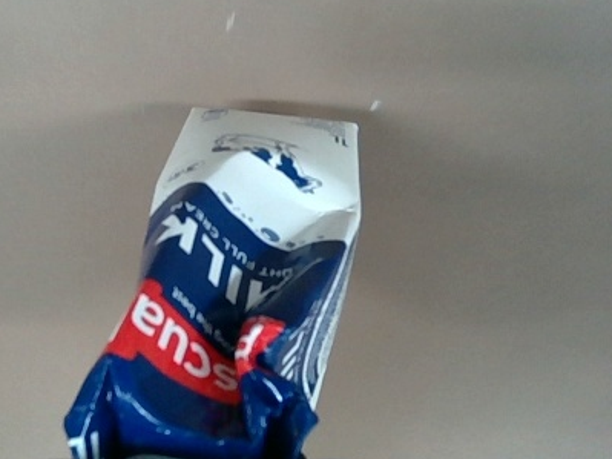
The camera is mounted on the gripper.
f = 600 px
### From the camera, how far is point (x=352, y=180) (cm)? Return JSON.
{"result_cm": 19.9}

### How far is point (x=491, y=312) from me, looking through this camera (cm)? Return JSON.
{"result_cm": 37.2}

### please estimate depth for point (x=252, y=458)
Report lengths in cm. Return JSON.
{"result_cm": 10.9}

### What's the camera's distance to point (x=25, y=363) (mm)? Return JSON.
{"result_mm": 382}

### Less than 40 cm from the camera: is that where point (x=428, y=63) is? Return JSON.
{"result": true}

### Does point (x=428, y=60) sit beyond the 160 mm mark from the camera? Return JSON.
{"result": true}

